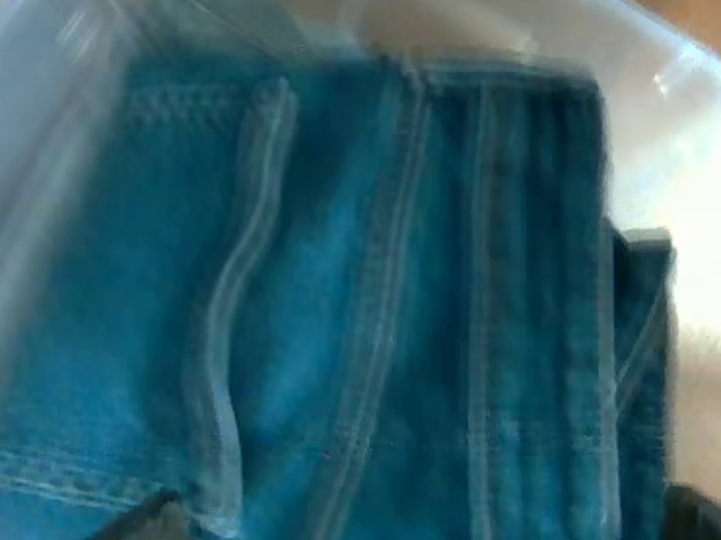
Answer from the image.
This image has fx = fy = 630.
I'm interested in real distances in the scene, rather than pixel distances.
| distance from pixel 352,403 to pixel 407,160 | 3 in |
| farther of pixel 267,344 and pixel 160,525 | pixel 267,344 |
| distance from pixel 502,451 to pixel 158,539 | 5 in |
